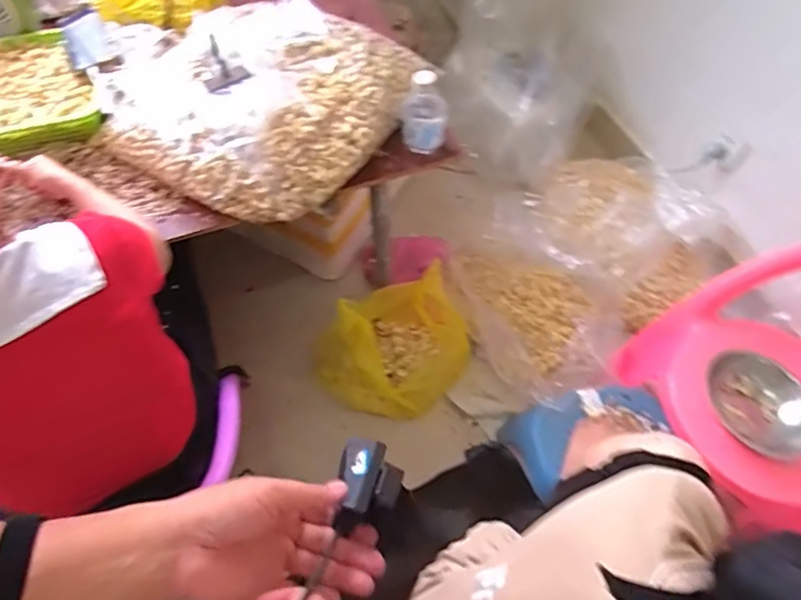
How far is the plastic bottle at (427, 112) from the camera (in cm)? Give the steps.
Endpoints: (424, 69), (424, 154)
Physical size ≈ 13.9 cm
Size in the image = 154 - 69 = 85 px
Focal length ≈ 610 px
Distance = focal length * physical size / size in the image = 610 * 13.9 / 85 = 99.8 cm
